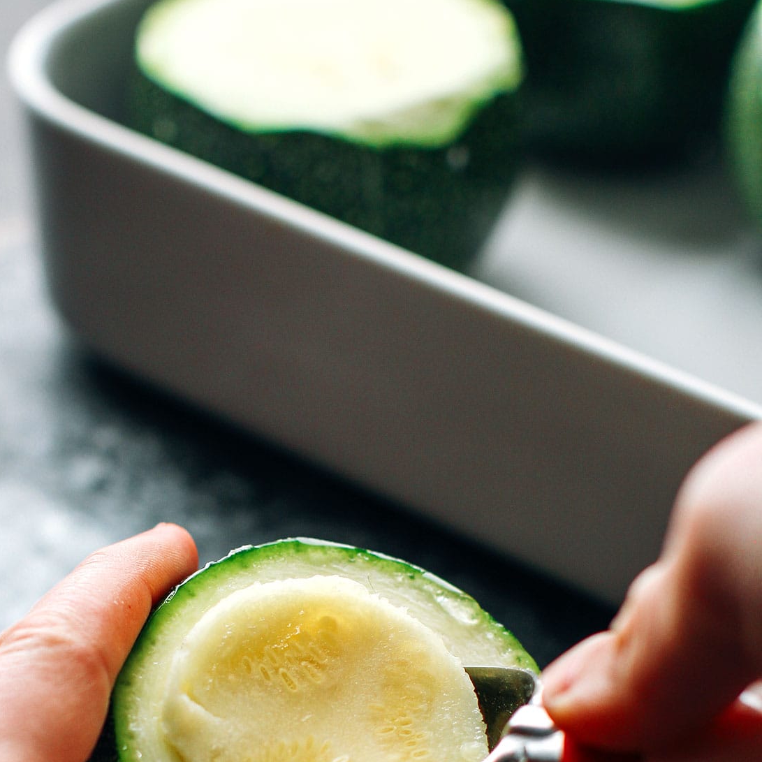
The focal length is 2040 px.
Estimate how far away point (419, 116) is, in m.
0.458
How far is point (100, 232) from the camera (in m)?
0.452
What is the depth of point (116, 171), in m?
0.436
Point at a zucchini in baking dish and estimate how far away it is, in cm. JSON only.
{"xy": [344, 91], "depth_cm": 46.4}
